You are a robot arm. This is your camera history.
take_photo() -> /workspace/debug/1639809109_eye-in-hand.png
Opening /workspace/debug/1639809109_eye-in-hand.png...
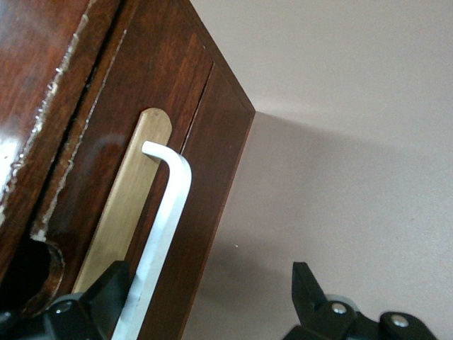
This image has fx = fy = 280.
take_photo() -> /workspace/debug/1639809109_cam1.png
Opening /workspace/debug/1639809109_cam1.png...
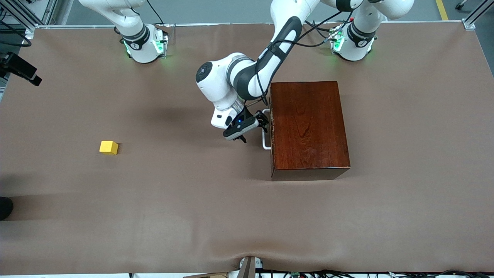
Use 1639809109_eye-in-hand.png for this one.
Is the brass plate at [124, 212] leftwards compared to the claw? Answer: yep
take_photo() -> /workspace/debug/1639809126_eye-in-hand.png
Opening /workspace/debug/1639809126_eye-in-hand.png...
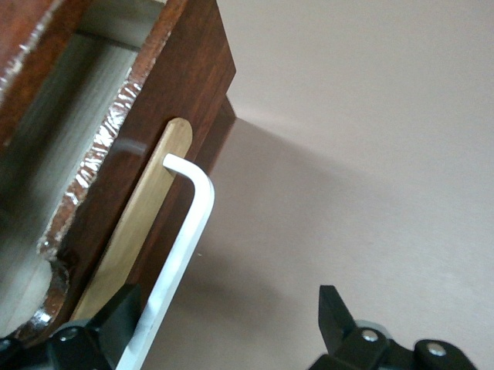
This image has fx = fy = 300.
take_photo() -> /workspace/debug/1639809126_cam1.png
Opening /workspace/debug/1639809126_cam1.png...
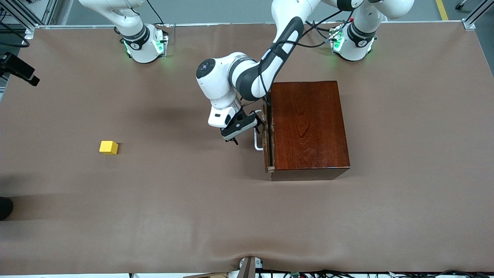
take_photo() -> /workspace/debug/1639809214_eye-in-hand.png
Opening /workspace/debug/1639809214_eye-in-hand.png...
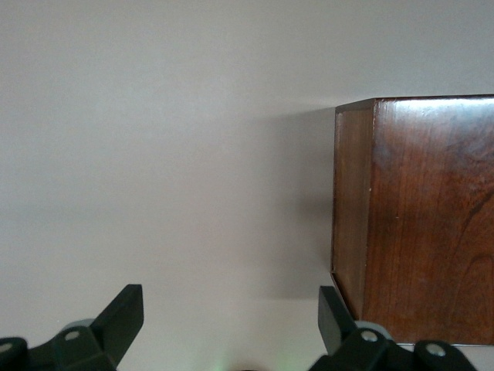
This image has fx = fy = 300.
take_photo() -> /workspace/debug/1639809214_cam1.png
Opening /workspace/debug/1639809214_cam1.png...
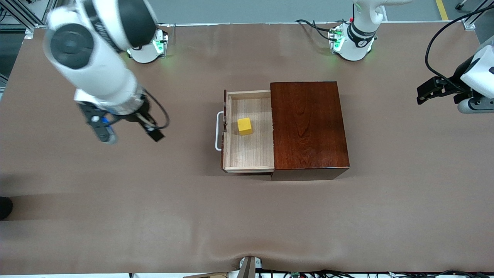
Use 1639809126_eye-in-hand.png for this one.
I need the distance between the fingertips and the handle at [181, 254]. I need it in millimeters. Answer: 46 millimeters
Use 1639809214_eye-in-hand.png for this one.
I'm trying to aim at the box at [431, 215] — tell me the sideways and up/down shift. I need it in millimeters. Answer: right: 249 millimeters, then up: 7 millimeters
